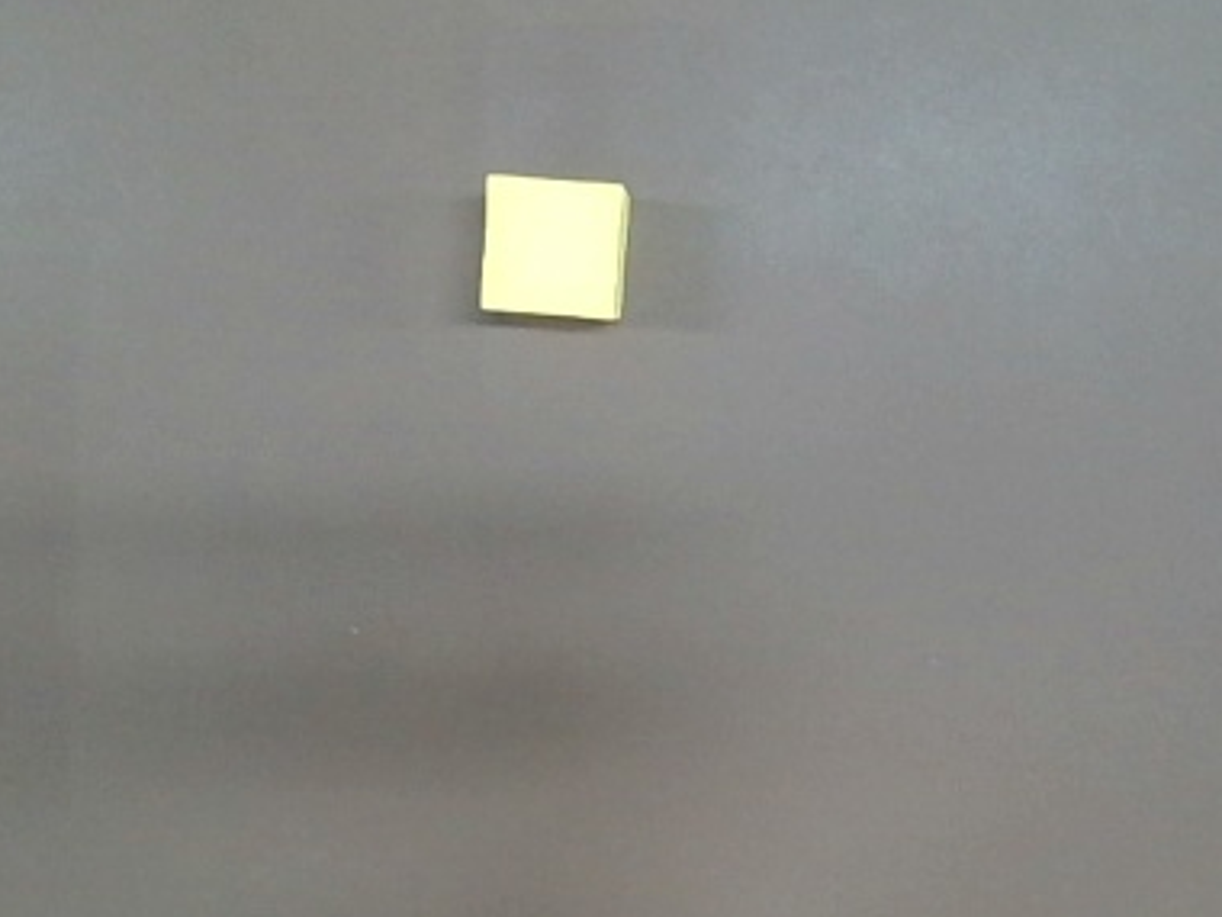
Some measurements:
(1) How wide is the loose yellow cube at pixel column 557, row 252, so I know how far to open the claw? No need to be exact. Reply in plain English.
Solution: Something like 65 millimetres.
